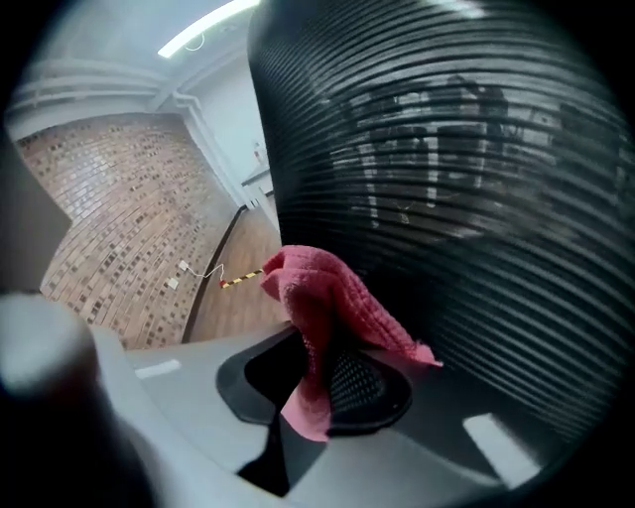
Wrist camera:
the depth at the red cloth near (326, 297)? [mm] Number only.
84

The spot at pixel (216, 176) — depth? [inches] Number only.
94

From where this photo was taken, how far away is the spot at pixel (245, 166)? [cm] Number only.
235

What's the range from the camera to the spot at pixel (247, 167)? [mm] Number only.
2370

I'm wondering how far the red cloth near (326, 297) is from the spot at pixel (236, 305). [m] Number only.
1.35

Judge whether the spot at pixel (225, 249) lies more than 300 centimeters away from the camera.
No.

